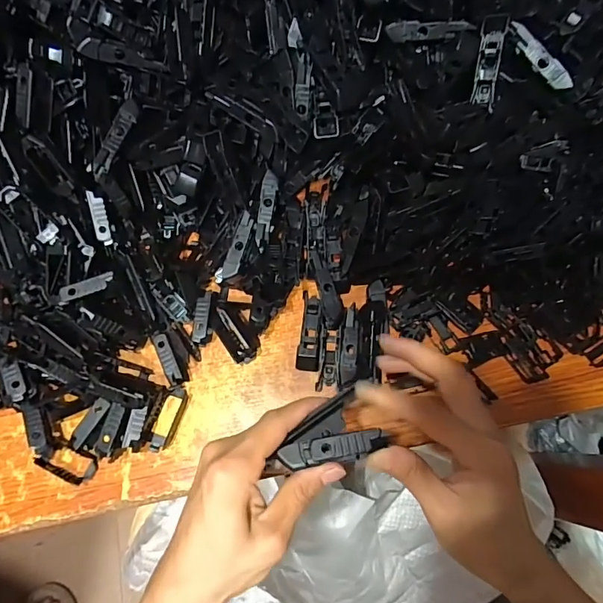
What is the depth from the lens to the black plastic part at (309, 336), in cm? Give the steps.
Edges: (313, 296), (306, 371)
True span across the view ≈ 6.4 cm
Apparent span = √((313 − 306)² + (371 − 296)²) = 75 px
Focal length ≈ 430 px
Distance = focal length × true span / apparent span = 430 × 6.4 / 75 = 36.7 cm
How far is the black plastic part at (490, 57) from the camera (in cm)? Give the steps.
Edges: (498, 15), (480, 106)
True span across the view ≈ 7.2 cm
Apparent span = √((498 − 480)² + (106 − 15)²) = 93 px
Distance = focal length × true span / apparent span = 430 × 7.2 / 93 = 33.3 cm
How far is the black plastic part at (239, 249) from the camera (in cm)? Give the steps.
Edges: (248, 211), (226, 280)
True span across the view ≈ 5.9 cm
Apparent span = √((248 − 226)² + (280 − 211)²) = 72 px
Distance = focal length × true span / apparent span = 430 × 5.9 / 72 = 35.2 cm
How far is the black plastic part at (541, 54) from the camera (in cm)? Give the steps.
Edges: (509, 25), (571, 88)
True span across the view ≈ 6.7 cm
Apparent span = √((571 − 509)² + (88 − 25)²) = 88 px
Distance = focal length × true span / apparent span = 430 × 6.7 / 88 = 32.7 cm
